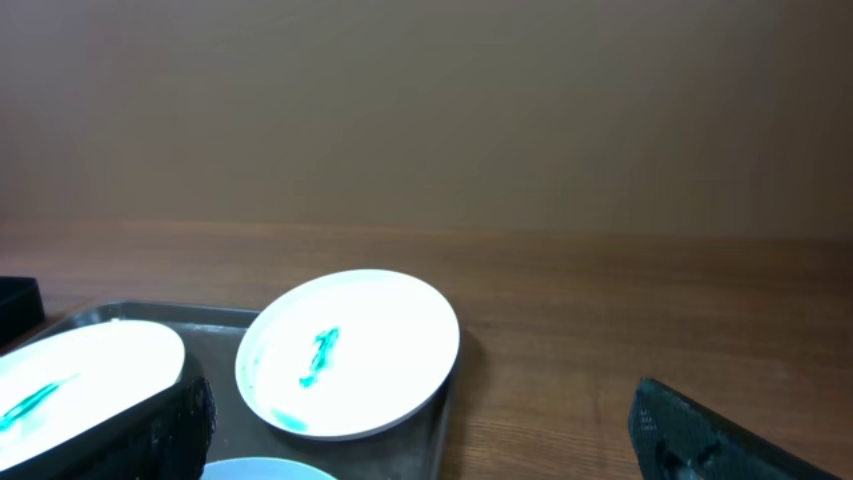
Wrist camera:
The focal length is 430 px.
What lateral correction lines the TCP up with the tray @ column 395, row 455? No need to be exact. -> 0.02 m to the left.
How big a vertical shift, in the gripper frame, aims the gripper at the tray @ column 395, row 455? No need to be exact. -> 0.18 m down.
How far is the tray @ column 395, row 455 beyond where the jaws currently end, along the gripper axis? No need to be exact. -> 0.13 m.
